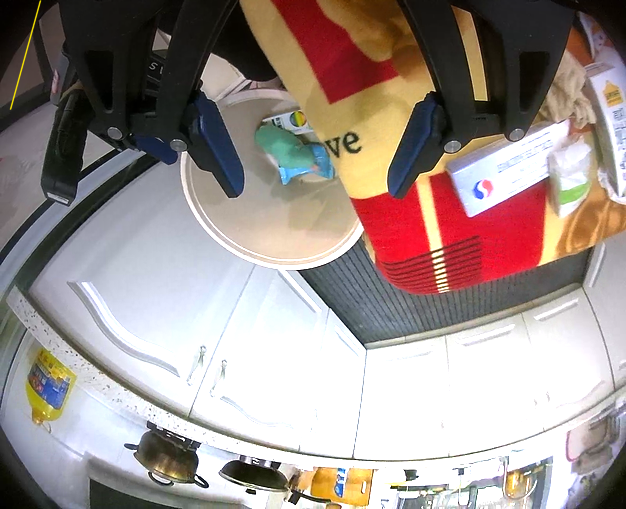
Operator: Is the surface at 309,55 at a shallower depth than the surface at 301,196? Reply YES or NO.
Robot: YES.
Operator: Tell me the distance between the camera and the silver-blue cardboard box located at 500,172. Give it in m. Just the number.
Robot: 0.135
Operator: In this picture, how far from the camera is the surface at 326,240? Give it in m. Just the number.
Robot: 0.369
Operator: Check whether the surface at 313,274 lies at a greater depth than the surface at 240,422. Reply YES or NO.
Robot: YES.
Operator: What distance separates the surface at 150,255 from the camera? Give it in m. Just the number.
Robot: 0.465
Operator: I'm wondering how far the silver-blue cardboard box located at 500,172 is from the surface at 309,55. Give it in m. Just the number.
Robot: 0.165
